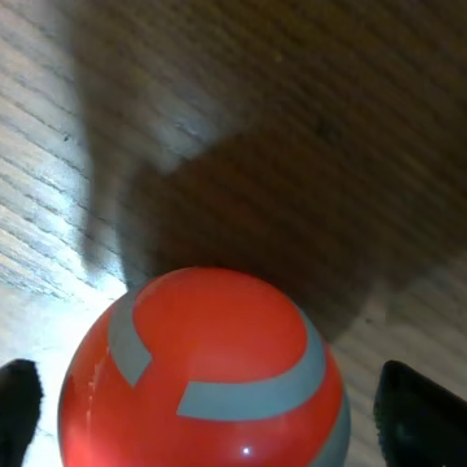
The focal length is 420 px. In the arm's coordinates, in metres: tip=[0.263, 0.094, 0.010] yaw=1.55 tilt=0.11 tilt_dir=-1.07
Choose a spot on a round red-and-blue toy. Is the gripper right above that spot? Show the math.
Round red-and-blue toy: at (203, 384)
Where the gripper would land: (208, 311)
Error right in the image ≈ 0.003 m
Error up in the image ≈ 0.022 m, after correcting for the viewing angle (in raw pixels, the point is below the landing spot)
Image right, in the arm's axes = (cos(yaw), sin(yaw)) = (cos(1.55), sin(1.55)) = (0.021, 1.000)
Image up, in the arm's axes = (-sin(yaw), cos(yaw)) = (-1.000, 0.021)
Move = error right * image right + error up * image up = 0.003 * (0.021, 1.000) + 0.022 * (-1.000, 0.021) = (-0.022, 0.003) m
Target = tip + move = (0.263, 0.094) + (-0.022, 0.003) = (0.241, 0.097) m
Distance to move = sqrt((-0.022)^2 + 0.003^2) = 0.022 m
Lined up (within 0.02 m)? 0.022 >= 0.02, so no
